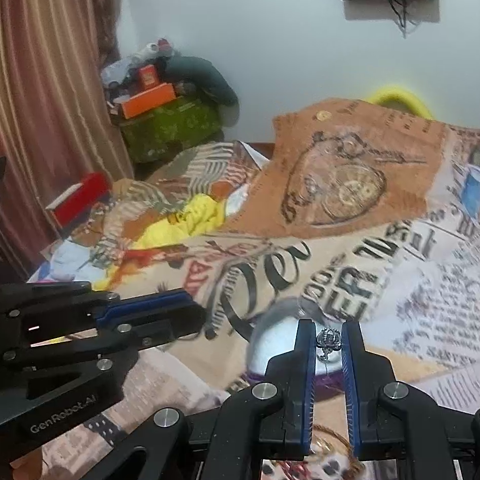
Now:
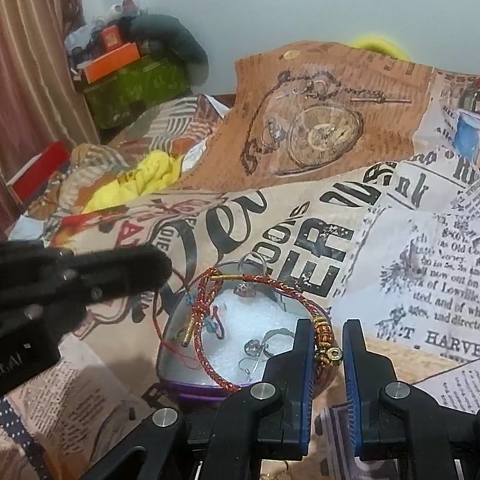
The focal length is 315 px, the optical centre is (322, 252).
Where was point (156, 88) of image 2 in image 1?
[190, 127]
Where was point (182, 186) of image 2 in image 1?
[229, 230]
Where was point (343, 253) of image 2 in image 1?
[370, 293]
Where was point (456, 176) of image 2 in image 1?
[459, 231]
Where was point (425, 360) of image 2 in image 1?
[426, 367]
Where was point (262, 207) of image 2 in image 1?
[306, 255]
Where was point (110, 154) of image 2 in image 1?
[151, 191]
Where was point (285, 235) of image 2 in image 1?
[327, 278]
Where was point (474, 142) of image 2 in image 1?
[479, 196]
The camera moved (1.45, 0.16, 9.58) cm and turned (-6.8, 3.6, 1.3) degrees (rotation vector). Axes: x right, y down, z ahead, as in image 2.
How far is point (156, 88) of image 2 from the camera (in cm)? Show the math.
Same point in image 1: (190, 127)
Lens distortion: too large to triangulate
Depth by eye ~ 127.4 cm
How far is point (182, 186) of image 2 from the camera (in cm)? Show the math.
Same point in image 1: (229, 230)
Lens distortion: too large to triangulate
Depth by eye ~ 51.2 cm
